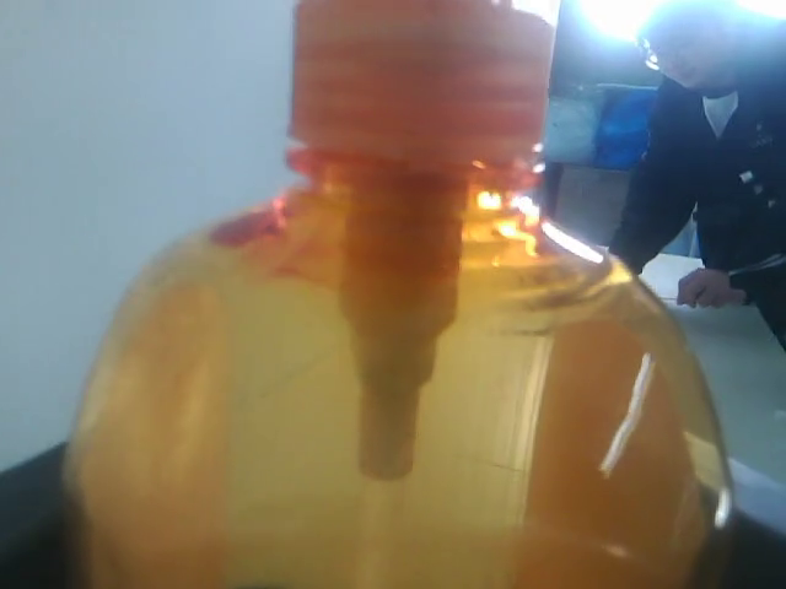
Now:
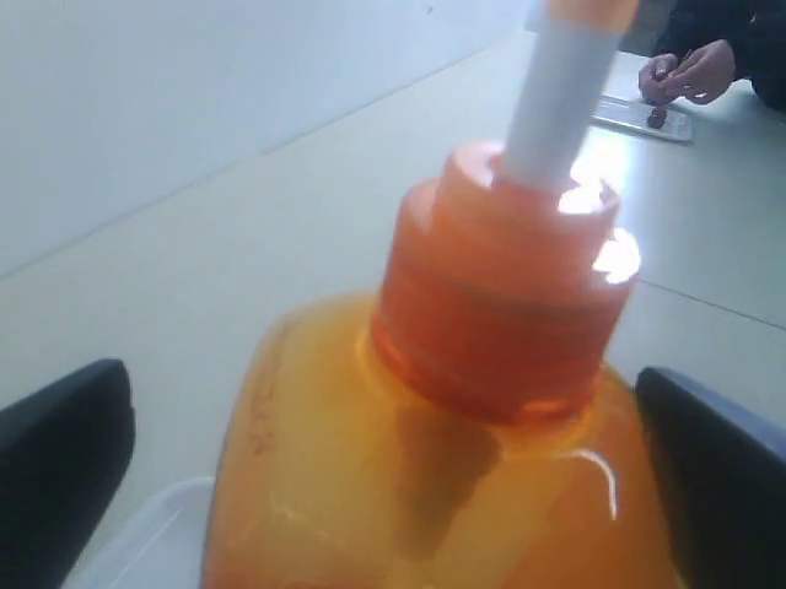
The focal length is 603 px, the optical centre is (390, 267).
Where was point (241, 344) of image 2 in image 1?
out of view
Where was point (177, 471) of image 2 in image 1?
out of view
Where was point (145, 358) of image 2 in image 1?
out of view
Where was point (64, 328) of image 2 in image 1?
out of view
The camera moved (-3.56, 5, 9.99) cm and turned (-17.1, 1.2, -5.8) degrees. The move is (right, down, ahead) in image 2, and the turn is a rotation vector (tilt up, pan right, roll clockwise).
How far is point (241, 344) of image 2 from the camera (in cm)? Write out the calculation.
Match in image 1: out of view, so can't triangulate
Estimated depth ≈ 40.9 cm
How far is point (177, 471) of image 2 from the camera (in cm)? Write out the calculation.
Match in image 1: out of view, so can't triangulate
Estimated depth ≈ 32.0 cm
